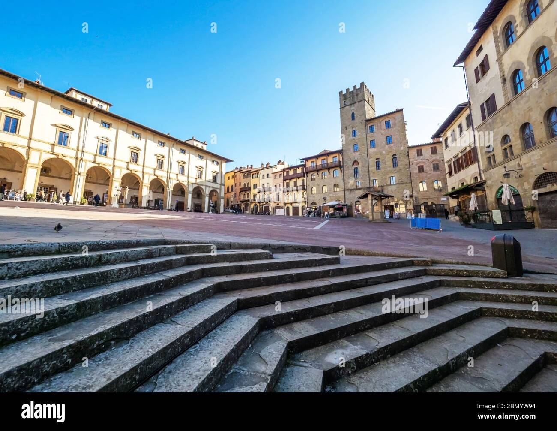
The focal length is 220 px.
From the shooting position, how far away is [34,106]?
21.3 metres

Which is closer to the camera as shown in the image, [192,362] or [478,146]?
[192,362]

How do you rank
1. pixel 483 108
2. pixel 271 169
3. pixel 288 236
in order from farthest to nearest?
pixel 271 169 > pixel 483 108 > pixel 288 236

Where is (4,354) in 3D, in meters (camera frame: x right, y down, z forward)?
(-1.60, 0.80, 1.28)

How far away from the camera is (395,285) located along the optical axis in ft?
12.4

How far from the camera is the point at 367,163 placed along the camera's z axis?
35.9m

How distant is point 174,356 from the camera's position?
1.72 m

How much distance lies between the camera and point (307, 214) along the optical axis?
139 feet

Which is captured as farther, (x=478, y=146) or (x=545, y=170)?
(x=478, y=146)

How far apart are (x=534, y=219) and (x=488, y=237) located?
226 inches

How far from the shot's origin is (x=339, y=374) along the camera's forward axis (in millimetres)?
2068

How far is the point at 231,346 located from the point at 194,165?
38507 millimetres

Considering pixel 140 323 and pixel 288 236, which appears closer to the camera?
pixel 140 323

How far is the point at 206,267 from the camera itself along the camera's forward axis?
10.6 ft

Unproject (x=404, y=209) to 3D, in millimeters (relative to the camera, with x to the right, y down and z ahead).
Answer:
(18738, -830, 32812)

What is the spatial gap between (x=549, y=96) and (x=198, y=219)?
20.8 m

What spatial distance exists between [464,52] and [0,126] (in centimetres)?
4160

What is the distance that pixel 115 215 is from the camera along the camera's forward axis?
37.8 ft

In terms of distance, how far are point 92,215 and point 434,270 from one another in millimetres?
12554

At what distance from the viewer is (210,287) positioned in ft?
9.04

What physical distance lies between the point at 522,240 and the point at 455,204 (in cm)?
1905

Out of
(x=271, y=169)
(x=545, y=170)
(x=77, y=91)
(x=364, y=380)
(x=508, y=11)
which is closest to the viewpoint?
(x=364, y=380)

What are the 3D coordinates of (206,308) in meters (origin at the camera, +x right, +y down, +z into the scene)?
(-0.77, 1.00, 2.35)
